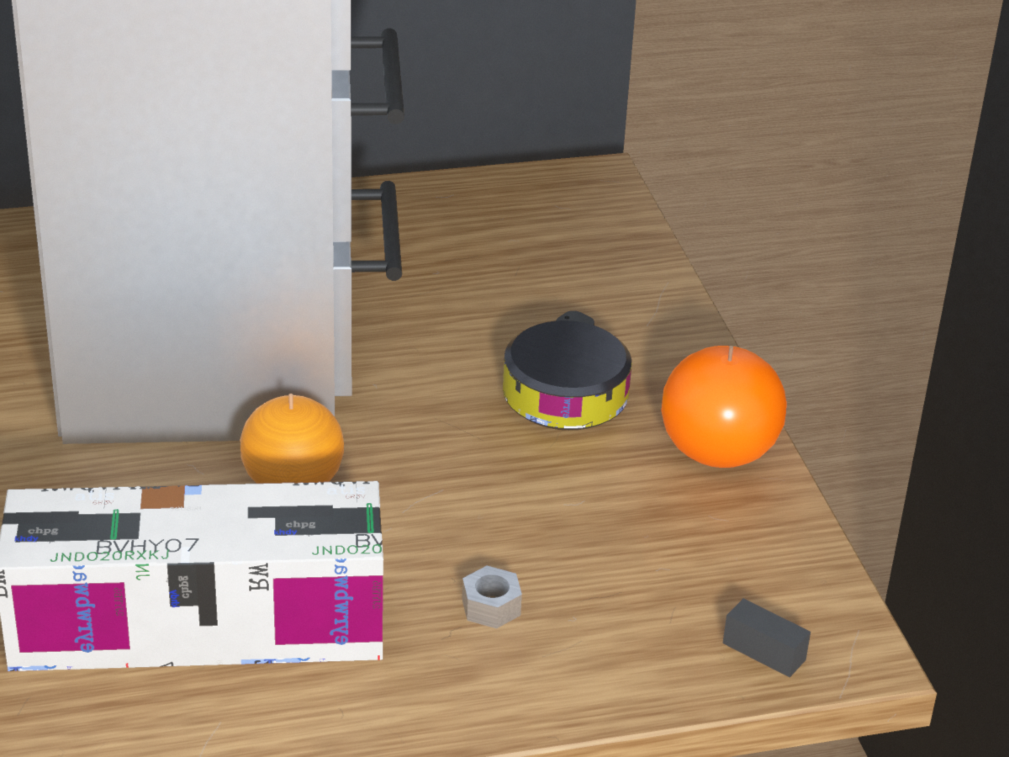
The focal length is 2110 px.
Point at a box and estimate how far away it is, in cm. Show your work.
Location: (191, 575)
Opposite edges: (189, 485), (193, 664)
Apparent size = sqrt((193 - 189)^2 + (664 - 485)^2) = 179 px
Actual size: about 10.1 cm
Distance = focal length * actual size / apparent size = 2110 * 10.1 / 179 = 119.1 cm
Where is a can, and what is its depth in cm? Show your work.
Location: (567, 375)
Opposite edges: (504, 372), (630, 378)
Apparent size = sqrt((630 - 504)^2 + (378 - 372)^2) = 126 px
Actual size: about 8.3 cm
Distance = focal length * actual size / apparent size = 2110 * 8.3 / 126 = 139.0 cm
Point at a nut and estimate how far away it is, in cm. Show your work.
Location: (491, 587)
Opposite edges: (463, 596), (520, 598)
Apparent size = sqrt((520 - 463)^2 + (598 - 596)^2) = 57 px
Actual size: about 3.4 cm
Distance = focal length * actual size / apparent size = 2110 * 3.4 / 57 = 125.9 cm
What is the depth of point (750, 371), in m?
1.332
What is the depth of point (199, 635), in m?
1.188
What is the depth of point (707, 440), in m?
1.329
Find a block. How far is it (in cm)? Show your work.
Location: (766, 637)
Opposite edges: (726, 617), (806, 657)
Apparent size = sqrt((806 - 726)^2 + (657 - 617)^2) = 89 px
Actual size: about 5.1 cm
Distance = focal length * actual size / apparent size = 2110 * 5.1 / 89 = 120.9 cm
